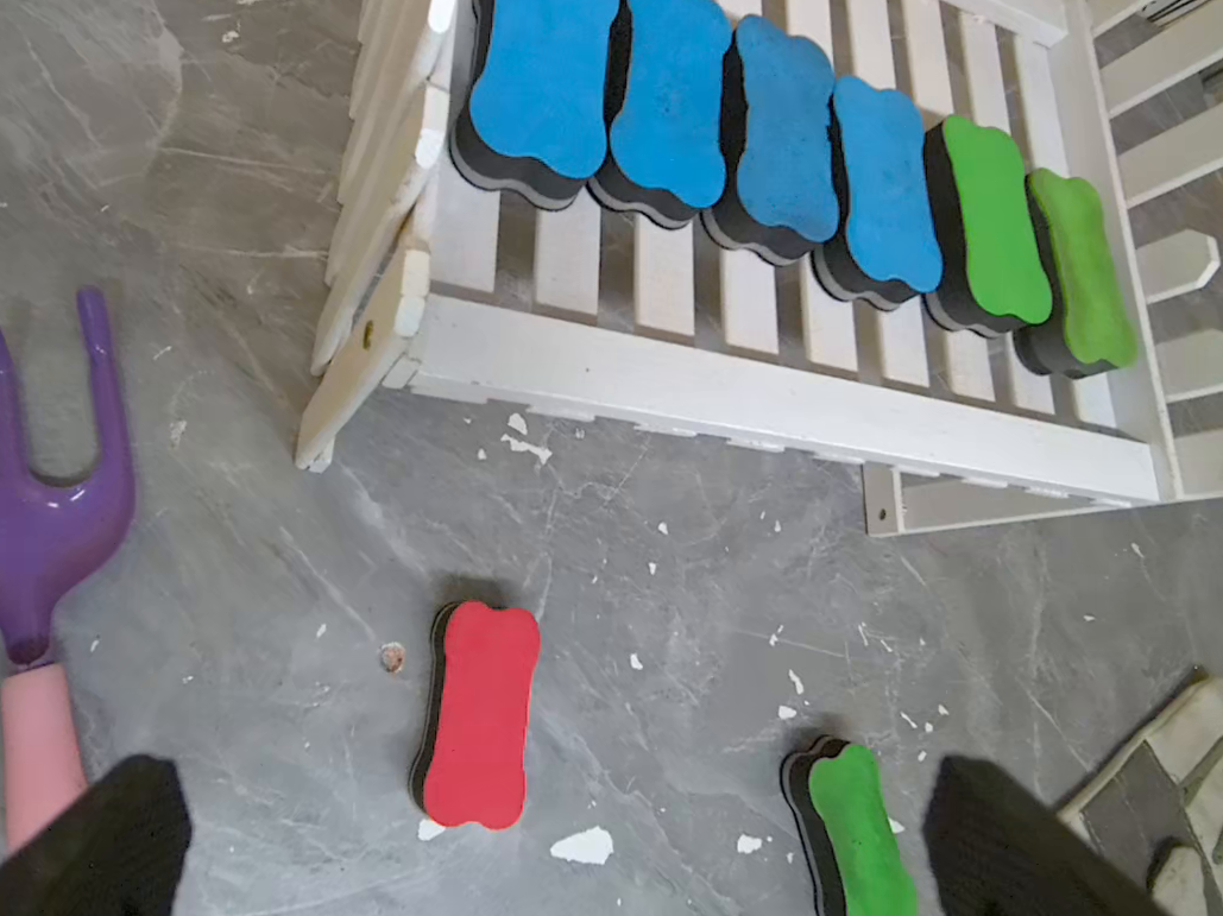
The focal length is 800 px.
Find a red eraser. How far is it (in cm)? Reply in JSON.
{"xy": [480, 715], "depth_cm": 28.9}
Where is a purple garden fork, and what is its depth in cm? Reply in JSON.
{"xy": [4, 473], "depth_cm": 26.6}
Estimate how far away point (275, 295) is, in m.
0.324
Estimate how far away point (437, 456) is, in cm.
33.2
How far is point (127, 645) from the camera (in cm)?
27.1
